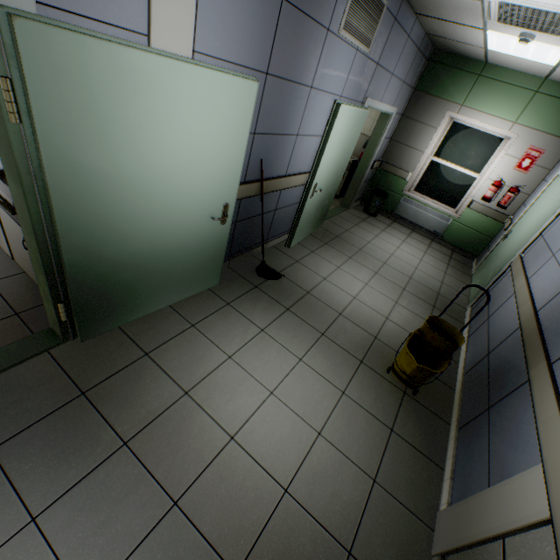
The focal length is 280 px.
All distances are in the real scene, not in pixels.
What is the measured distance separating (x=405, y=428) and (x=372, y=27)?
14.5 ft

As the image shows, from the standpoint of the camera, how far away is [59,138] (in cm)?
142

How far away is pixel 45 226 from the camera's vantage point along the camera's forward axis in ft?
5.47

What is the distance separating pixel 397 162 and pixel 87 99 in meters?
6.60

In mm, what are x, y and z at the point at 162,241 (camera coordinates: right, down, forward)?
(-965, -312, 2297)

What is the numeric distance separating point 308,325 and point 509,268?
10.2 ft

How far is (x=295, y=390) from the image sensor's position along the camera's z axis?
2518mm

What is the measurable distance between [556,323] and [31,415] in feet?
12.6

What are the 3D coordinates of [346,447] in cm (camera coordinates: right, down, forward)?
(53, 134, 225)

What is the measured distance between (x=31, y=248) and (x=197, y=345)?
141 centimetres

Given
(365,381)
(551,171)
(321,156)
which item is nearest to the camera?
(365,381)

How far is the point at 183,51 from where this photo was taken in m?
1.75

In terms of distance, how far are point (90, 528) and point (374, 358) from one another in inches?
105

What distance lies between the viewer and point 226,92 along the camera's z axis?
77.2 inches

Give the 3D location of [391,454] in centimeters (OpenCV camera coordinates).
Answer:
(92, 144, 231)

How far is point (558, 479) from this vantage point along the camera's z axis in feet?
4.40

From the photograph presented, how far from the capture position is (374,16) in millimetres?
3242

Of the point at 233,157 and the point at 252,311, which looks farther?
the point at 252,311

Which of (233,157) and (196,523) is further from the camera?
(233,157)

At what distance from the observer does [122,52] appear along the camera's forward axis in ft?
4.63

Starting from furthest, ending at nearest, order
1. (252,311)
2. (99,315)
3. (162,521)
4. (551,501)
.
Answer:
(252,311) > (99,315) > (162,521) > (551,501)

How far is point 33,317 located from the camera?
2.36 m

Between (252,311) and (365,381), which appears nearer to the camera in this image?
(365,381)
